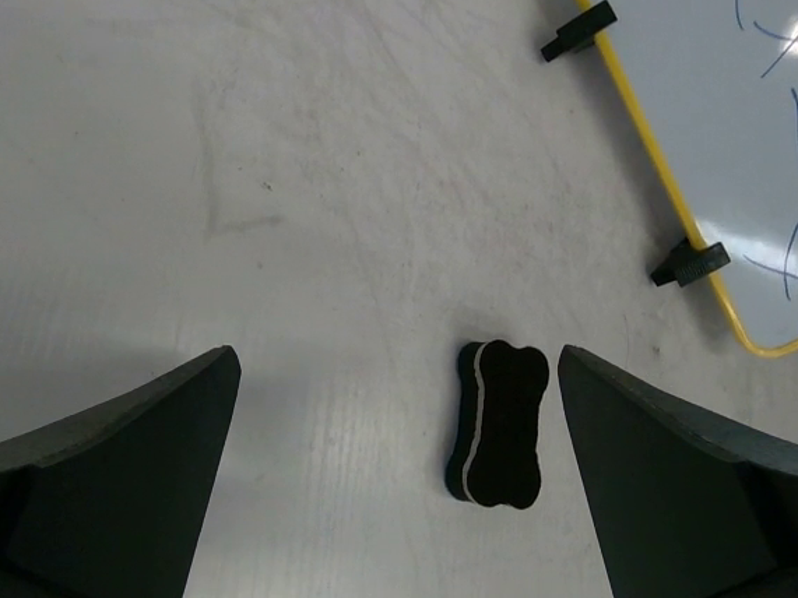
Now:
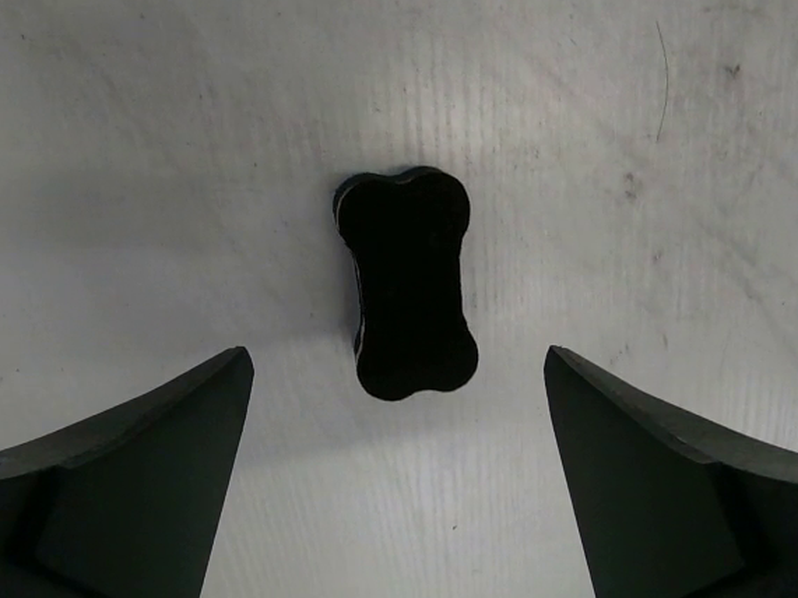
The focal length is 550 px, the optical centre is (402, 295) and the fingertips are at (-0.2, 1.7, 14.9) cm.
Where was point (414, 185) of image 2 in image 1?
[525, 350]
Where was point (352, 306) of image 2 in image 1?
[452, 433]
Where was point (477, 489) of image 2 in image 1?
out of view
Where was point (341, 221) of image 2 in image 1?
[481, 360]
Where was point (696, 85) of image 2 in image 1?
[641, 353]
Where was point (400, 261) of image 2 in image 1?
[509, 398]
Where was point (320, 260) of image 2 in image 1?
[440, 394]
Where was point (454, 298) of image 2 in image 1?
[533, 434]
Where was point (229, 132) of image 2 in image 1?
[412, 290]
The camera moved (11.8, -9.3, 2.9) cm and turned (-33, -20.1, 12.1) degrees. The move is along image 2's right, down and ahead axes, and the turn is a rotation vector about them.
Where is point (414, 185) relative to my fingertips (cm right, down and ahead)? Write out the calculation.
Same point in image 1: (525, 350)
Lens distortion: small
Without the rotation = (525, 350) rotated by (33, 20.1, -12.1) degrees = (770, -77)
Disparity in x = 770 − 414 = 356 px
Pixels from centre = 770 − 402 = 368 px
Depth = (focal length × move right − pixels from centre × move ahead) / disparity = (550 × 11.8 − 368 × 2.9) / 356 = (6490 − 1067.2) / 356 = 5422.8 / 356 = 15.2 cm
Right of the camera = (x − centre x) × depth / focal length = (414 − 402) × 15.2 / 550 = 0.3 cm
Down from the camera = (y − centre y) × depth / focal length = (185 − 295) × 15.2 / 550 = -3.0 cm
From the fingertips = (right, down, depth) − fingertips = (0.3, -3.0, 15.2) − (-0.2, 1.7, 14.9) = (0.5, -4.7, 0.3) cm
If I closed now, would that point be between the fingertips? no
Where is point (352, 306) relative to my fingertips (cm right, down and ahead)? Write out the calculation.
Same point in image 1: (452, 433)
Lens distortion: small
Without the rotation = (452, 433) rotated by (33, 20.1, -12.1) degrees = (668, 63)
Disparity in x = 668 − 352 = 316 px
Pixels from centre = 668 − 402 = 266 px
Depth = (focal length × move right − pixels from centre × move ahead) / disparity = (550 × 11.8 − 266 × 2.9) / 316 = (6490 − 771.4) / 316 = 5718.6 / 316 = 18.1 cm
Right of the camera = (x − centre x) × depth / focal length = (352 − 402) × 18.1 / 550 = -1.6 cm
Down from the camera = (y − centre y) × depth / focal length = (306 − 295) × 18.1 / 550 = 0.4 cm
From the fingertips = (right, down, depth) − fingertips = (-1.6, 0.4, 18.1) − (-0.2, 1.7, 14.9) = (-1.4, -1.3, 3.2) cm
If I closed now, would that point be between the fingertips? no
